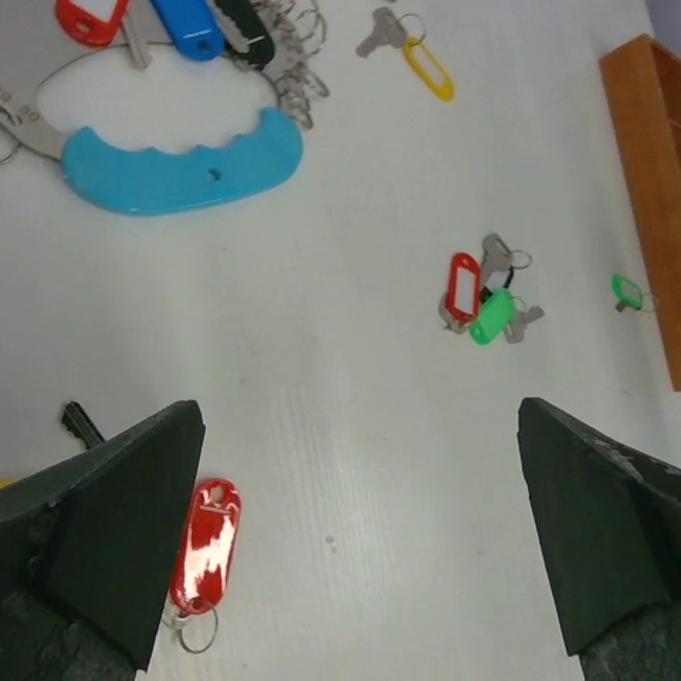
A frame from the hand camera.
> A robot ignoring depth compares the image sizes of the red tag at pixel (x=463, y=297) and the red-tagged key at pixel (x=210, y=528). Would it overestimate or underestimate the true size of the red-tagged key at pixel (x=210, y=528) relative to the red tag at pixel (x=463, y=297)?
overestimate
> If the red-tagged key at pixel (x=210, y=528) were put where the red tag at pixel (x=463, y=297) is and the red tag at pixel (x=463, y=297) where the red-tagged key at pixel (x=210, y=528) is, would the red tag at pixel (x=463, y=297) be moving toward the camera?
yes
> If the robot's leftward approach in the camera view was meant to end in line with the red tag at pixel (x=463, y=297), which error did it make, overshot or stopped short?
overshot
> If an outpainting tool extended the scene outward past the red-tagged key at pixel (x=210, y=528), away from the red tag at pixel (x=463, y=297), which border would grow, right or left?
left
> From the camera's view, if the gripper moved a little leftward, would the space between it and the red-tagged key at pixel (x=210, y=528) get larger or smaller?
smaller
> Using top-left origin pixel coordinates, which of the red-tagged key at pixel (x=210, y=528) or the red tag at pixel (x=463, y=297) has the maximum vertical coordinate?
the red-tagged key
